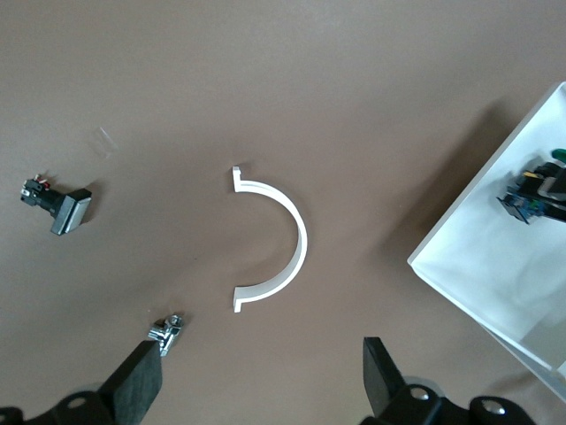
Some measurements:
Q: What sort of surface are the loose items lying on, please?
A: A plain, smooth beige-brown surface
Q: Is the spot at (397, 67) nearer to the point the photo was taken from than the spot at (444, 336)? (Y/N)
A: Y
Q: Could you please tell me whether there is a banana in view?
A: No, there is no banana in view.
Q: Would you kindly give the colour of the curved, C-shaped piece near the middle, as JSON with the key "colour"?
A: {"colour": "white"}
